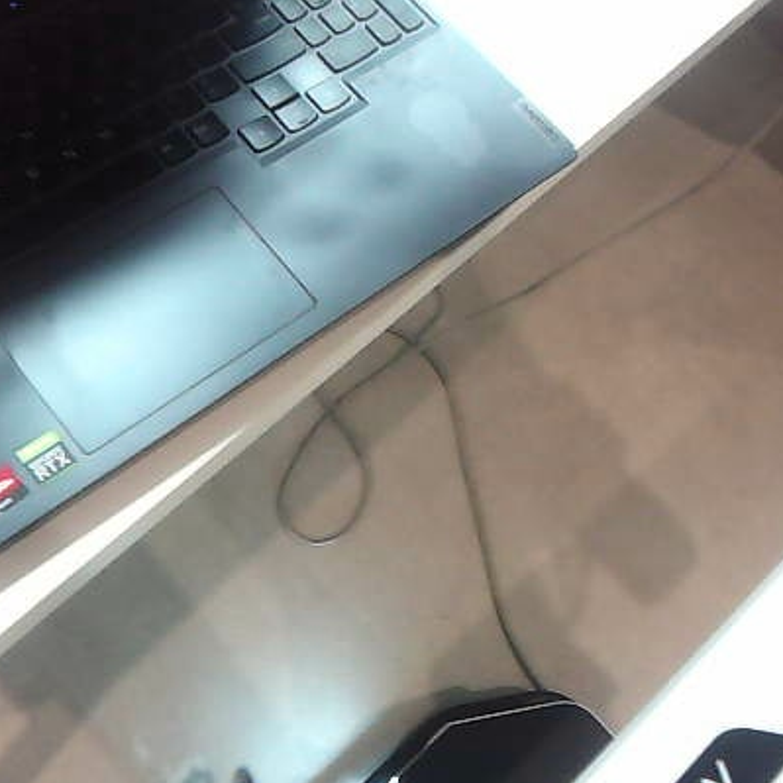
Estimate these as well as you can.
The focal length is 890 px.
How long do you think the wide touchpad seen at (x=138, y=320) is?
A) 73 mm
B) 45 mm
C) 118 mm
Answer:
C)
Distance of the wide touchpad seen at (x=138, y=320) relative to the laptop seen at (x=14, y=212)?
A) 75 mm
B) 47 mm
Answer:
A)
